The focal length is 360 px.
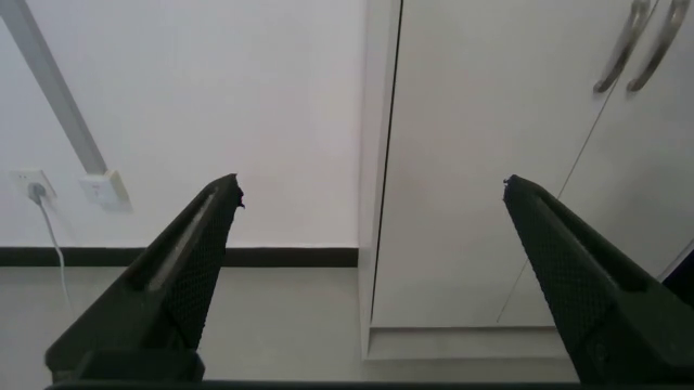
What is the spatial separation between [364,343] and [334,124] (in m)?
0.365

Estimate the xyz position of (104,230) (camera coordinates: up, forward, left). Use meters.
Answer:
(-0.061, 0.680, 0.466)

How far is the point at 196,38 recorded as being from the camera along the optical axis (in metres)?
0.482

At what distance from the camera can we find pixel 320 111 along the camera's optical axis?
546 millimetres

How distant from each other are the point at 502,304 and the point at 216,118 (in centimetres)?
52.0

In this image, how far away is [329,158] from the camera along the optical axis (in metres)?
0.596

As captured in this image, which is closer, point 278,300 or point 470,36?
point 470,36

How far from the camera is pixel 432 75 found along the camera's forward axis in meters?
0.296

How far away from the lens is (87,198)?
0.613 m

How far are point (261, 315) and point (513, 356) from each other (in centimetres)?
47.4

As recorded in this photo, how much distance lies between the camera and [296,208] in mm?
661

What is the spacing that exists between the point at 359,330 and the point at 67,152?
23.12 inches

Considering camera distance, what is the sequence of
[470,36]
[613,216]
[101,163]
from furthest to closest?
[101,163] > [613,216] > [470,36]

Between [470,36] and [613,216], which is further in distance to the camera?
[613,216]

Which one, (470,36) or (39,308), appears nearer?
(470,36)

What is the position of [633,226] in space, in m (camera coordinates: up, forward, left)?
(-0.034, 0.419, -0.345)

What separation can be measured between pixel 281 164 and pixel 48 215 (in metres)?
0.458

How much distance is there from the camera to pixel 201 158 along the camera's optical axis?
1.941 feet

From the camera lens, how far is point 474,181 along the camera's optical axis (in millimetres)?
370

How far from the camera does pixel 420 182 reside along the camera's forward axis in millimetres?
366

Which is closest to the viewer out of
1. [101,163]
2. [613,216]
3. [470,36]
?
[470,36]

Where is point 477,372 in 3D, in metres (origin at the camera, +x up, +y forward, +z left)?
(-0.306, 0.620, -0.233)

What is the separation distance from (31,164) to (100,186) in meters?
0.118
